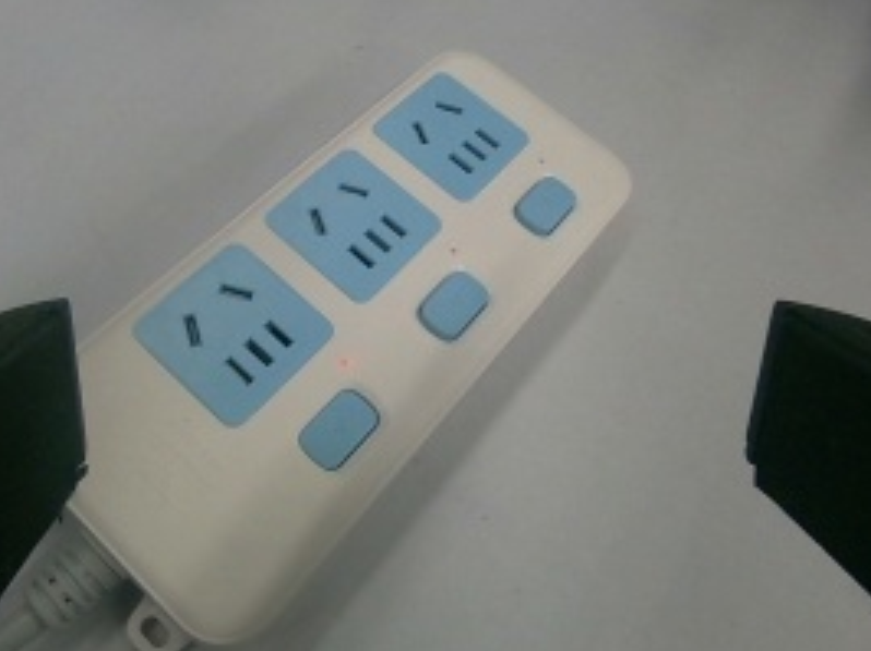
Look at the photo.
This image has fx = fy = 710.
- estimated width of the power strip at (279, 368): 7 centimeters
